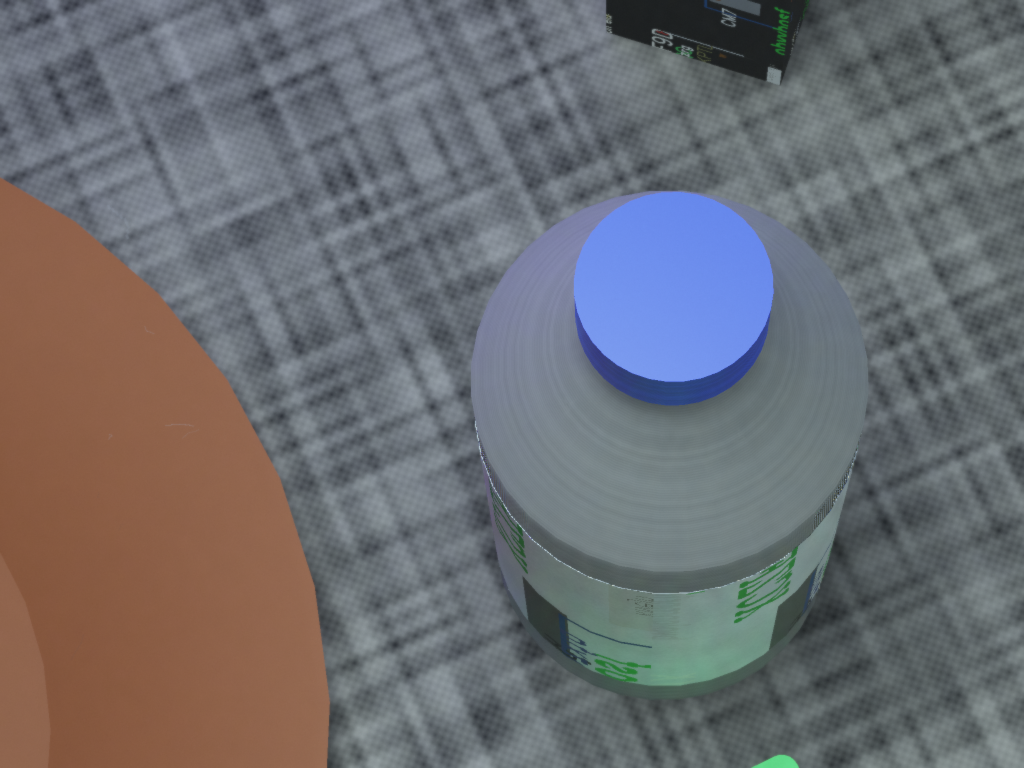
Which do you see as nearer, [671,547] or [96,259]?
[671,547]

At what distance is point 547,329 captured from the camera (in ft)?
1.68

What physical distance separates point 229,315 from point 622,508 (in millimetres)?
163

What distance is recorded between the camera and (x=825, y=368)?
0.52 metres

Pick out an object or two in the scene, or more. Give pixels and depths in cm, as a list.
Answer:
- bottle (667, 438): 50.1 cm

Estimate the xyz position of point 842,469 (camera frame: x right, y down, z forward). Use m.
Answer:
(0.054, 0.014, 0.524)

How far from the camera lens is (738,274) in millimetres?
484

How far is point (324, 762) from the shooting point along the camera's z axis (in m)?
0.61

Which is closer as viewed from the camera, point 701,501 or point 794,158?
point 701,501

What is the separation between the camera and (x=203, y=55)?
26.38 inches

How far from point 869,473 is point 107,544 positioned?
151mm

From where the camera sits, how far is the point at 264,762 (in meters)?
0.61

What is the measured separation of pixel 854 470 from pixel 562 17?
114 millimetres

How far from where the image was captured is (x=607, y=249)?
1.592 feet

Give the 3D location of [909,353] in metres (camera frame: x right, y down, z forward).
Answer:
(0.080, -0.006, 0.647)

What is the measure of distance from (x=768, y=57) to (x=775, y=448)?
16.0 cm

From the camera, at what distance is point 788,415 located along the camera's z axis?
0.51 metres
